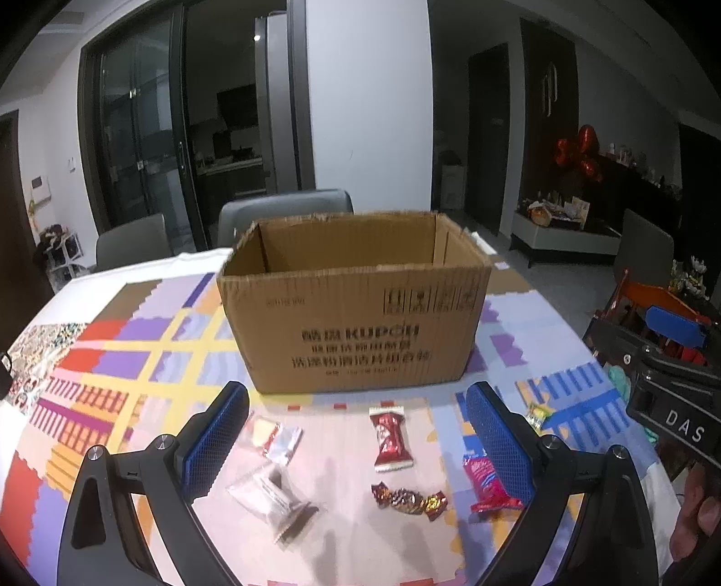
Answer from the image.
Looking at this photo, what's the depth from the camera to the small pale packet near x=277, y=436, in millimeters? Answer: 231 millimeters
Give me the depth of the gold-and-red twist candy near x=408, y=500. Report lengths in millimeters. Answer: 172 millimeters
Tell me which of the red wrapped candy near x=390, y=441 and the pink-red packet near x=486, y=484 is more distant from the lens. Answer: the red wrapped candy
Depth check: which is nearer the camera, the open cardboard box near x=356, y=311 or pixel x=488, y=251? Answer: the open cardboard box near x=356, y=311
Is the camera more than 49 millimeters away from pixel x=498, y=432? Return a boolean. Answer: true
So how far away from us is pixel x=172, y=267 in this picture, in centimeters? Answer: 60 centimeters
